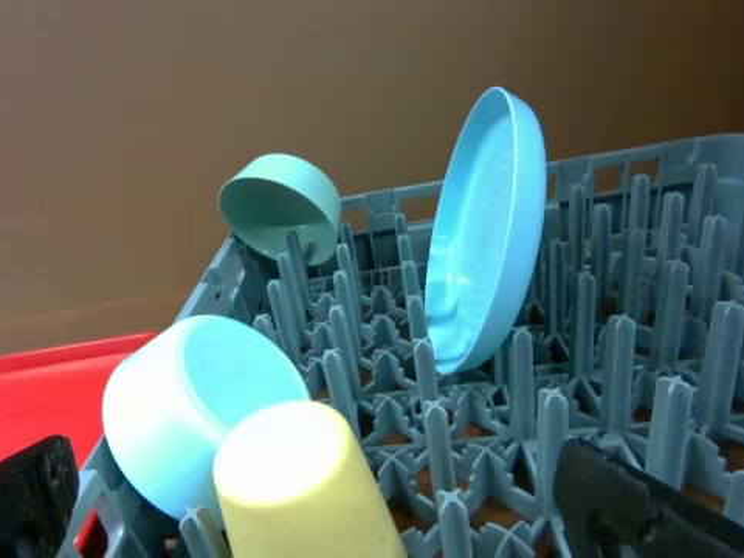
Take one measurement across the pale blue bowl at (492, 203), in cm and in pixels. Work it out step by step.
Physical span: about 15.3 cm
Opposite edges: (456, 371), (516, 99)
Span in the image = sqrt((516 - 456)^2 + (371 - 99)^2) = 279 px
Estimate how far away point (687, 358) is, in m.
0.340
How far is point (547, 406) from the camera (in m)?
0.226
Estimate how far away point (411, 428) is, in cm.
33.6
